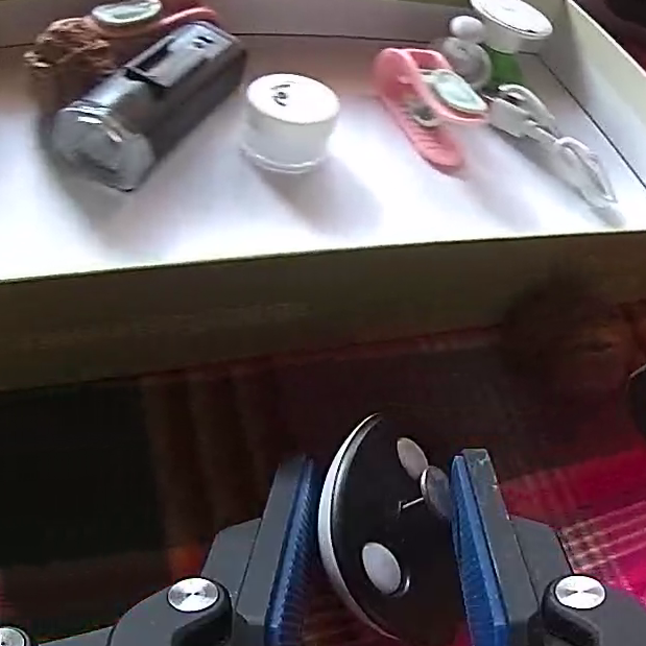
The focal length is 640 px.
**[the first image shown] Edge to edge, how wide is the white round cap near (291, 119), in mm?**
about 26 millimetres

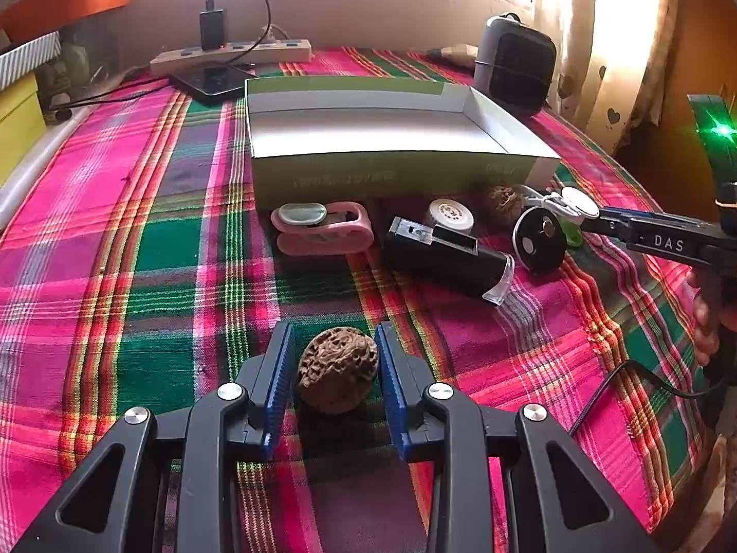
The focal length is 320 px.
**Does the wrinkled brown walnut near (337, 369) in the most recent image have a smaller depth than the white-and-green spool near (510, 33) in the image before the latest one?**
yep

